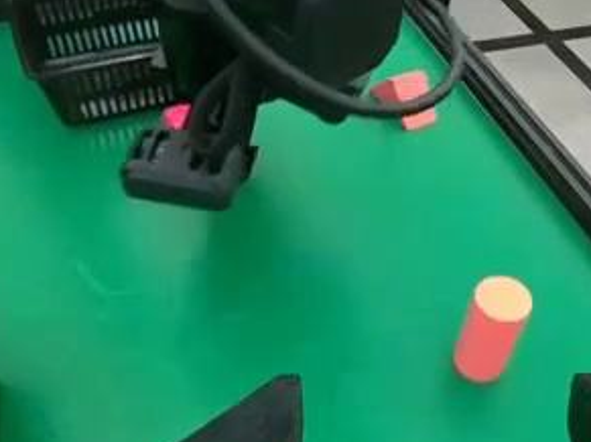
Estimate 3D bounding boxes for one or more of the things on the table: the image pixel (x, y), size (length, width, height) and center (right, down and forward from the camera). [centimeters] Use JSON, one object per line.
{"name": "red cylinder block", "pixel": [500, 307], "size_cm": [2.9, 2.8, 6.1], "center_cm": [10.2, 6.0, 33.7]}

